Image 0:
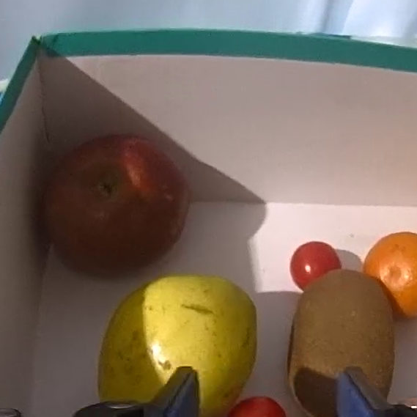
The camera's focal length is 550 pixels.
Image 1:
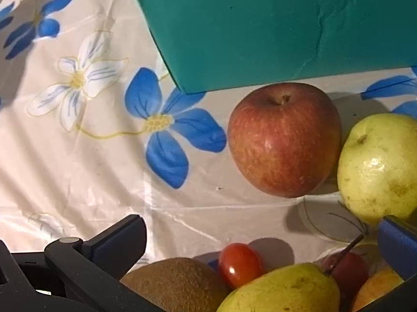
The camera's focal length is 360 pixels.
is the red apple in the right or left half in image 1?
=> right
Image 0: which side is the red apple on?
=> left
